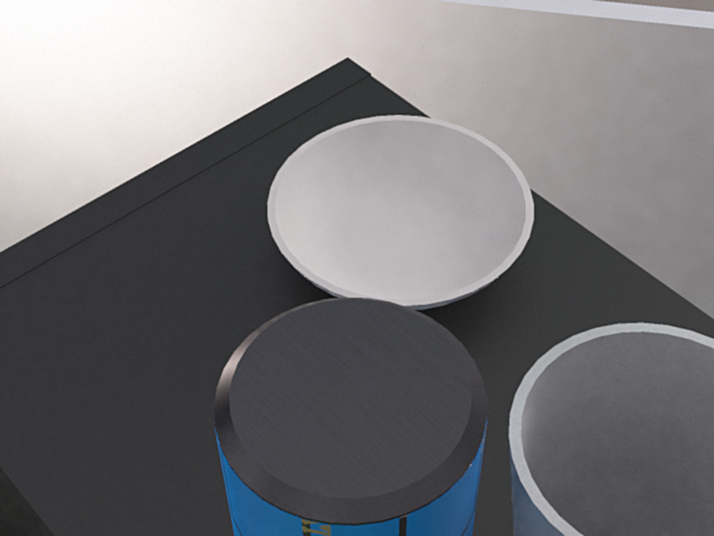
is the bowl located at (401, 211) more distant from the lens than pixel (415, 535)
=> yes
Compare pixel (251, 233) with pixel (467, 412): which one is closer to the camera?
=> pixel (467, 412)
Under 80 cm from the camera, pixel (33, 278)?
=> yes
What's the camera depth reading for pixel (207, 324) in centimeters? Roughly is fine.
=> 45 cm
Quick one: depth of pixel (648, 435) in centimeters? Roughly is fine.
=> 34 cm
Please tell me the depth of pixel (480, 509) as seen from the camera. Answer in centimeters. Roughly is fine.
=> 40 cm
In three-dimensional space, how far apart are the bowl located at (401, 211) and pixel (415, 535) in centimeters? Roughly is fine.
=> 23 cm
